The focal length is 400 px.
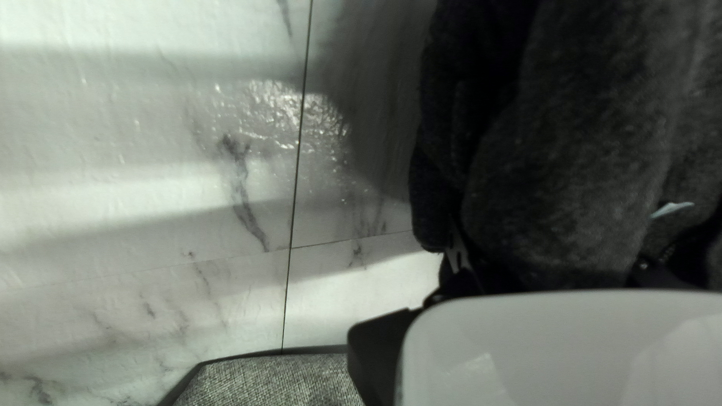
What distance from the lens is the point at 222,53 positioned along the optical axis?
13.9cm

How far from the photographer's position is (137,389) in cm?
23.7

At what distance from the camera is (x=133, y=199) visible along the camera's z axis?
0.528 feet

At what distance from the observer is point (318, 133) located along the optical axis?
0.569ft

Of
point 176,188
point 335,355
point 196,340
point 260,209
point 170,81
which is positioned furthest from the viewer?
point 335,355

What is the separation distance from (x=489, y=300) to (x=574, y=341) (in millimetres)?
16

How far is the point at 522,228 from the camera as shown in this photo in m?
0.100

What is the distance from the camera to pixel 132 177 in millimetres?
155

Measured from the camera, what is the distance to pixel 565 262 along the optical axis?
0.098 meters

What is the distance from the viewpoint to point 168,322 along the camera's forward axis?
0.211 meters

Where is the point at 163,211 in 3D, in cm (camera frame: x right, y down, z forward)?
(-8.0, 0.3, 16.9)

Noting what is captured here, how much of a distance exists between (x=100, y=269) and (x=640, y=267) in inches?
8.00

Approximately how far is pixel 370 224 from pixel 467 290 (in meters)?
0.115

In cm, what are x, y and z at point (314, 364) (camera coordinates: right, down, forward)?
(-2.2, 10.1, 25.2)

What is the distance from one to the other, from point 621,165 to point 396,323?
0.064 m

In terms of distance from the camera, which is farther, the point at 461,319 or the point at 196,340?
the point at 196,340

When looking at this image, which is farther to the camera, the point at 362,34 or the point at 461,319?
the point at 362,34

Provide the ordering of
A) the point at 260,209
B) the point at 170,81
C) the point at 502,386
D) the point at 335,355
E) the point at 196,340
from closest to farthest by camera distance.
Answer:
the point at 502,386, the point at 170,81, the point at 260,209, the point at 196,340, the point at 335,355

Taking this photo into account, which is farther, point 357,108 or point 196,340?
point 196,340

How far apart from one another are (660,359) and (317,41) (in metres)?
0.136

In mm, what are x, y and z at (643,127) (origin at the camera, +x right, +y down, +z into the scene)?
(62, -16, 83)

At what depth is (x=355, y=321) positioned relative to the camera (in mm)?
278

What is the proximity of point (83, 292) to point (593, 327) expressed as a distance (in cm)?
19.8
